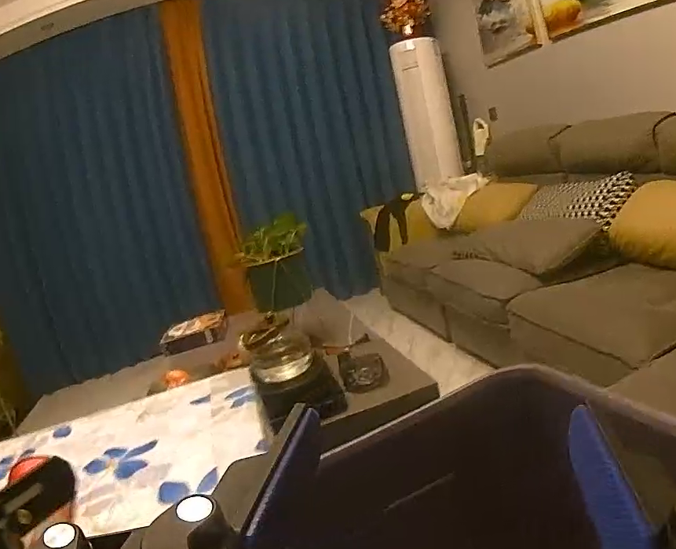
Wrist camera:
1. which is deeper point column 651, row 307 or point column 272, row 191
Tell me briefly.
I think point column 272, row 191.
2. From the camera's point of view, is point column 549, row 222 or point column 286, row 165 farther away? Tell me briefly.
Point column 286, row 165 is the more distant one.
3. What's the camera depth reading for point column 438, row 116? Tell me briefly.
It's about 313 cm away.
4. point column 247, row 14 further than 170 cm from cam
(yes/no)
yes
